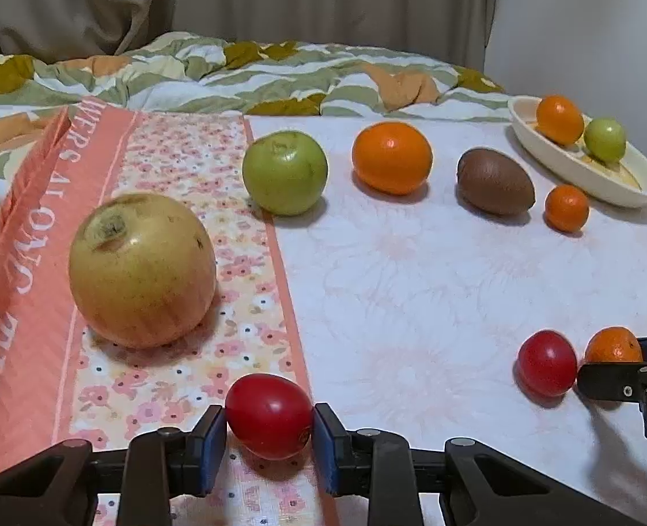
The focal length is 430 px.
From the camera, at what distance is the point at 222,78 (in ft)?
3.166

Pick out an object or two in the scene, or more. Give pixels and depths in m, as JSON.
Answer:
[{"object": "small mandarin", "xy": [566, 207], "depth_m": 0.290}, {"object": "small red tomato", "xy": [268, 417], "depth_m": 0.132}, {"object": "green apple", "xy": [284, 172], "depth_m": 0.246}, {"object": "kiwi", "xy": [495, 181], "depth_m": 0.282}, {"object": "yellow apple", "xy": [142, 270], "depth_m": 0.159}]

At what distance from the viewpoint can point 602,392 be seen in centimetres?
16.5

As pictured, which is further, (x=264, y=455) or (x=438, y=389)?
(x=438, y=389)

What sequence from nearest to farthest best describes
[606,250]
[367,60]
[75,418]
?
[75,418] → [606,250] → [367,60]

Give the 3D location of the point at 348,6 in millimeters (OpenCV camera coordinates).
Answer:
(112, -902, 1317)

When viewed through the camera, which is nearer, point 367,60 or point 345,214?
point 345,214

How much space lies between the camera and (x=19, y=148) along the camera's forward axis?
616 millimetres

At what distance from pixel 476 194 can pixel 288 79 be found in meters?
0.778

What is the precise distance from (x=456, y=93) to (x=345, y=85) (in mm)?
343

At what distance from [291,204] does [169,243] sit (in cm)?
10.2

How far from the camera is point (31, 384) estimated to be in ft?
0.532

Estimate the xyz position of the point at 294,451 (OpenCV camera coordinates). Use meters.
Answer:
(-0.009, 0.064, 0.136)

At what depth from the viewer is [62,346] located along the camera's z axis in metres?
0.182

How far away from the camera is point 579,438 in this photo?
0.174 metres

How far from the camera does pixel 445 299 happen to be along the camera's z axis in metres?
0.233

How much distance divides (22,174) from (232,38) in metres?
1.285

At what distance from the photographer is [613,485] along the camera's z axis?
15.4 cm
